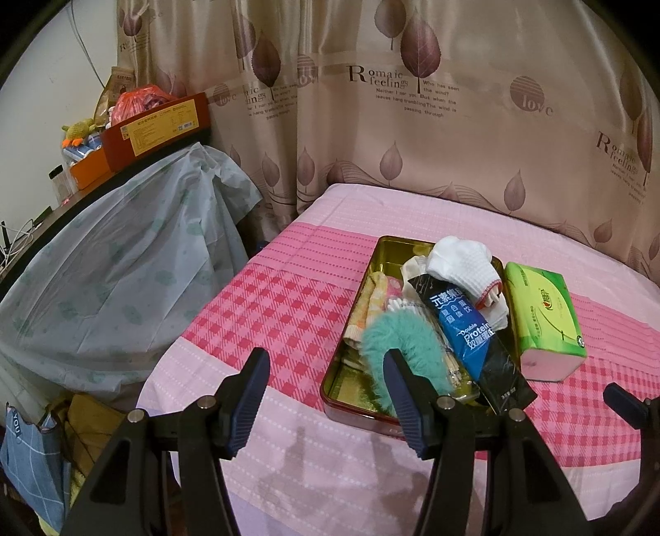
estimated depth of the surface at <298, 230>: 45 cm.
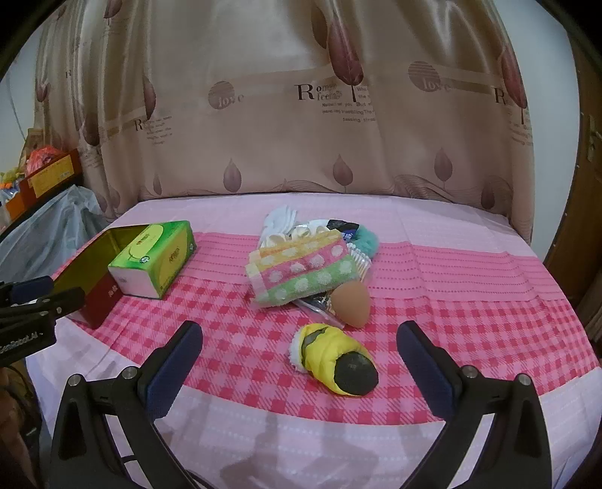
estimated depth of the surface at <306, 176>: 55 cm.
